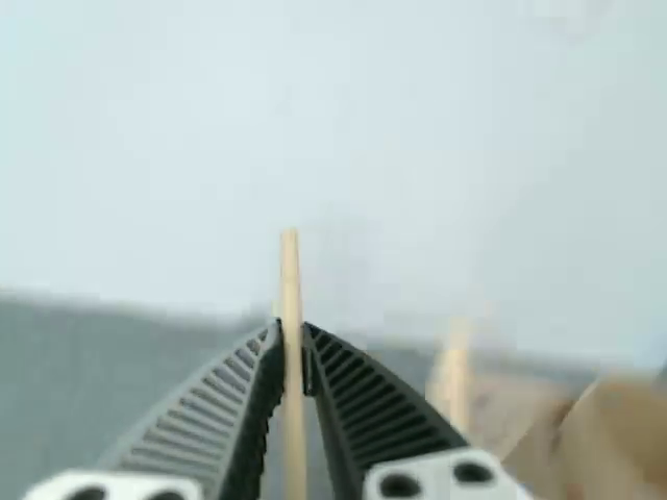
more distant: the spot at column 423, row 39 or the spot at column 193, row 201: The spot at column 193, row 201.
the spot at column 248, row 106 z distance from camera: 362 mm.
the spot at column 310, row 121 vs the spot at column 642, row 359 farther: The spot at column 642, row 359.
